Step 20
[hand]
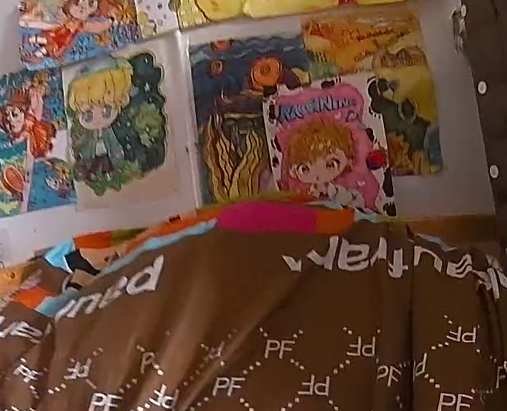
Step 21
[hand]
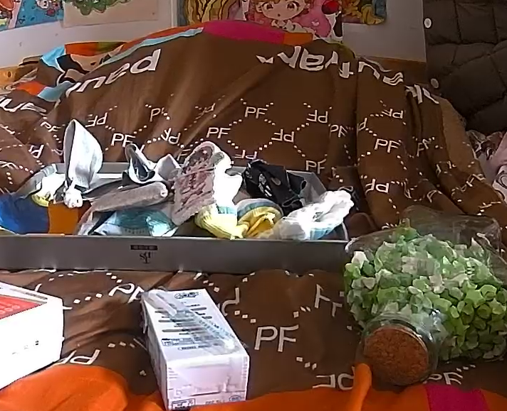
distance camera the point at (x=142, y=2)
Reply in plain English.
In camera coordinates, the point at (x=142, y=2) has a depth of 132 cm.
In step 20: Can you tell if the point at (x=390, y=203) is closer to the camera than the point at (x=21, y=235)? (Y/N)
Y
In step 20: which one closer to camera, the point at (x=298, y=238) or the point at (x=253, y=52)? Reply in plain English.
Out of the point at (x=298, y=238) and the point at (x=253, y=52), closest to the camera is the point at (x=298, y=238).
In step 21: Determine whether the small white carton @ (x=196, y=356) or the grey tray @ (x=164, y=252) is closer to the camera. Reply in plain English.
Checking the small white carton @ (x=196, y=356) against the grey tray @ (x=164, y=252), the one with less depth is the small white carton.
